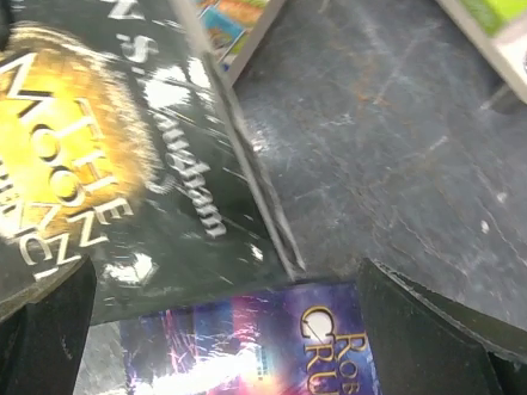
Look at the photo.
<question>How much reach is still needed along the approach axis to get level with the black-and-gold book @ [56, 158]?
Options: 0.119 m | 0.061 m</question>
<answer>0.061 m</answer>
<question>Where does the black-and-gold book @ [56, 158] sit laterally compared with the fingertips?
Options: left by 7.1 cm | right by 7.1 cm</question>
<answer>left by 7.1 cm</answer>
